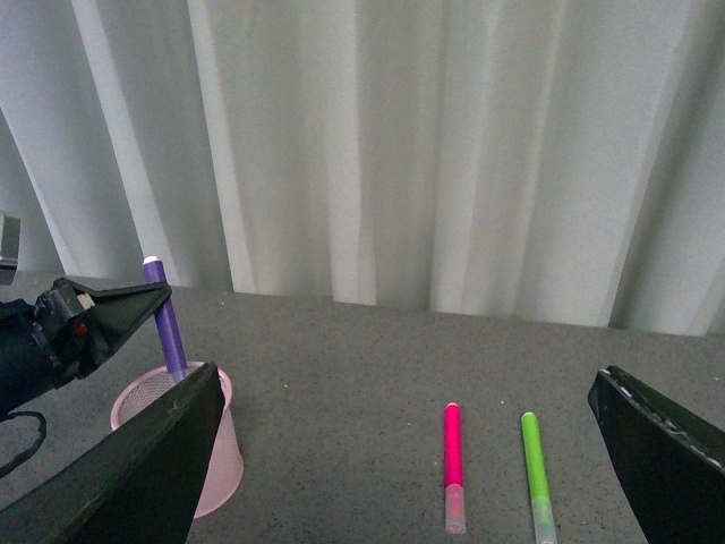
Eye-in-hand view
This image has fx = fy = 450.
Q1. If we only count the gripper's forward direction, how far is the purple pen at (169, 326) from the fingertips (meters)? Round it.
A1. 0.21

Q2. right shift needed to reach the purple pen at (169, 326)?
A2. nope

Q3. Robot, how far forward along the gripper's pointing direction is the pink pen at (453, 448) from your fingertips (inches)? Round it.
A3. 8

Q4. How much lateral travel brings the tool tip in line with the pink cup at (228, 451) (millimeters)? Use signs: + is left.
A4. 122

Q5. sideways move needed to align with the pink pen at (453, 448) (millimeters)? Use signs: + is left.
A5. -76

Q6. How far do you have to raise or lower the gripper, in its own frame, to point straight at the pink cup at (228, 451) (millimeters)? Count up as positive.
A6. -248

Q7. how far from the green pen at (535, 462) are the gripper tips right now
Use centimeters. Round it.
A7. 36

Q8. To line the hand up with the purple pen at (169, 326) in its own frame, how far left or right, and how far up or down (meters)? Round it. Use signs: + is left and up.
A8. [0.16, -0.14]

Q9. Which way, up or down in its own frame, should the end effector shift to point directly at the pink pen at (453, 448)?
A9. down

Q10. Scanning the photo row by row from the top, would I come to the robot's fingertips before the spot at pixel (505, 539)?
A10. yep

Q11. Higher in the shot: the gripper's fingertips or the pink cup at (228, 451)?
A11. the gripper's fingertips

